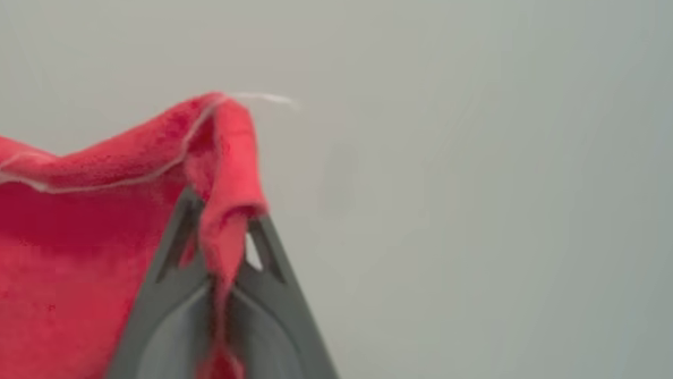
Operator: Guess how far the point at column 349, row 6 is from the lens. A rough figure will do. Tell me briefly.
Robot: Roughly 35 cm from the viewpoint.
Operator: Which is closest to the camera between the point at column 380, row 260 and the point at column 486, row 17? Tell me briefly.
Robot: The point at column 486, row 17 sits closer.
Operator: what depth is the point at column 444, row 98 at
A rough figure will do. Tell me briefly.
Robot: Somewhere near 36 cm.
Operator: Could you estimate how far the point at column 615, row 347 is from the camera? A rough figure will do. Tell me briefly.
Robot: Around 40 cm.
Operator: What's the depth of the point at column 657, row 304 in this frame? A rough figure will do. Tell me briefly.
Robot: The depth is 39 cm.
Operator: Could you estimate how far the point at column 378, row 235 is from the camera? A rough figure will do. Tell me briefly.
Robot: Maybe 40 cm.
